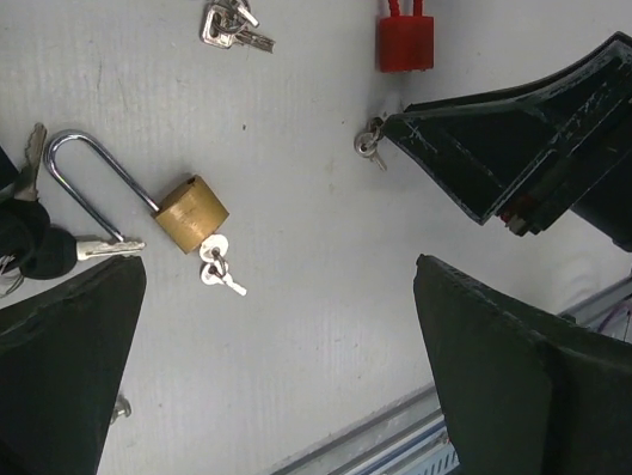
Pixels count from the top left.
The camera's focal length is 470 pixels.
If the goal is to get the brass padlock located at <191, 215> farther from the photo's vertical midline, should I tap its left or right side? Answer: right
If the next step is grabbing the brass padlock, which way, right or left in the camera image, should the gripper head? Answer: left
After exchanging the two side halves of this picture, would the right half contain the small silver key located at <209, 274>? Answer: yes
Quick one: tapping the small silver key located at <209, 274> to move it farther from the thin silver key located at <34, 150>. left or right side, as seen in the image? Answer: left
